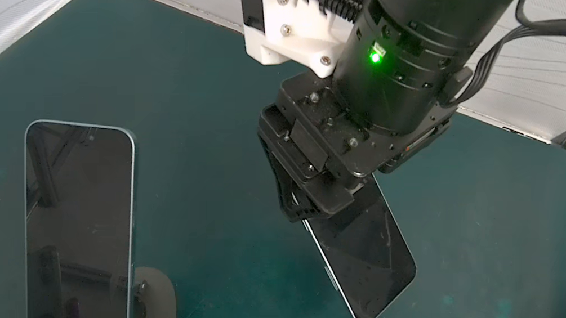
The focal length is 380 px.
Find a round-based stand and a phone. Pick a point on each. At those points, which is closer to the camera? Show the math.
Round-based stand: at (154, 290), depth: about 34.2 cm
Phone: at (79, 156), depth: about 24.7 cm
Comparison: 24.7 < 34.2
Answer: phone
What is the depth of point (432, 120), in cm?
20.2
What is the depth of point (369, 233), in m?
0.294
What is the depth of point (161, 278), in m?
0.349
